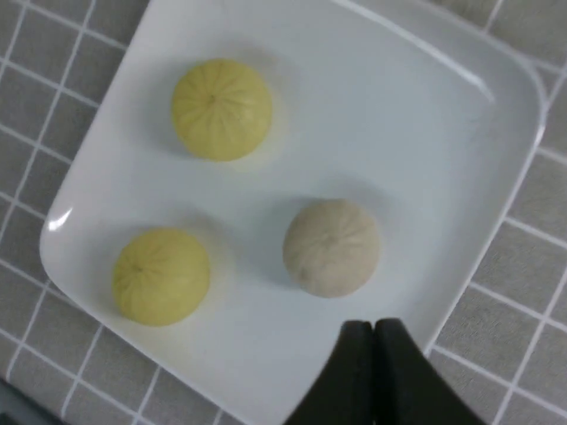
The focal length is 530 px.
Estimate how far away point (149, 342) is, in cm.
32.8
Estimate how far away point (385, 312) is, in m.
0.307
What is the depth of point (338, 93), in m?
0.317
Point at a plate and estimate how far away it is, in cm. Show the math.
Position in the image: (407, 130)
Endpoints: (105, 97), (468, 278)
Span in the image = √((468 - 105)² + (278 - 97)²) = 406 px
Physical span ≈ 24.6 cm
Distance = focal length · physical span / span in the image = 530 · 24.6 / 406 = 32.1 cm
